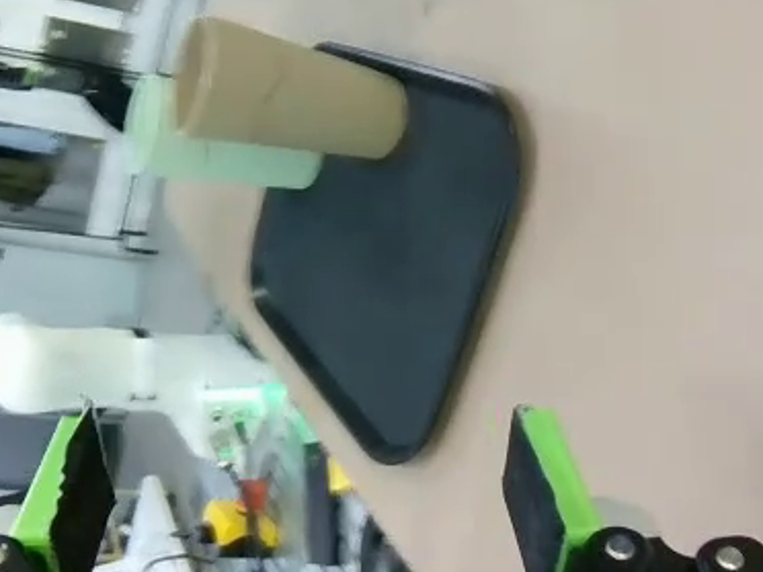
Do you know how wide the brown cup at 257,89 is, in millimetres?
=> I'd put it at 71 millimetres.
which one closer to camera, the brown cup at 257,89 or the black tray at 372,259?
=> The brown cup sits closer.
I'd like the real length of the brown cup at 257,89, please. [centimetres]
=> Roughly 16.5 centimetres at its longest.
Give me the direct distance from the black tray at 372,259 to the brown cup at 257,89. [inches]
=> Around 6.3 inches, point to point.
